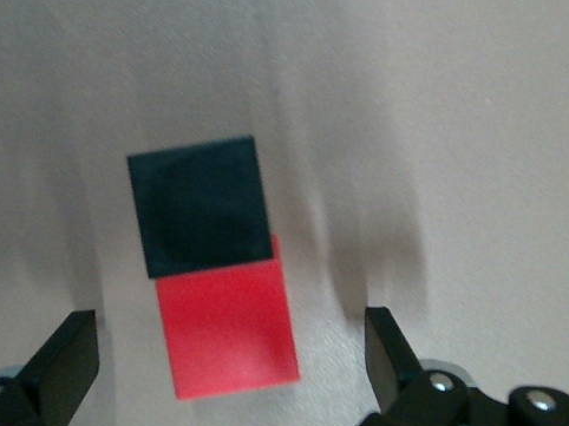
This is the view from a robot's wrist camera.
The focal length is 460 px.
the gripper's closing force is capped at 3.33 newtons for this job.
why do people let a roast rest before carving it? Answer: resting lets the juices settle back into the meat so fewer run out when it's cut.
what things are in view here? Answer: there's a dark block, a red block, and two black gripper fingers over a pale surface.
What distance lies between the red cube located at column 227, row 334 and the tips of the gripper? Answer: About 2 cm.
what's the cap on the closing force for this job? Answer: the closing force is capped at 3.33 newtons.
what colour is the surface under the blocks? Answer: light grey
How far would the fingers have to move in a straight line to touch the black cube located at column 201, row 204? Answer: About 6 cm from the black cube located at column 201, row 204.
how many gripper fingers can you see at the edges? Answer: two fingers
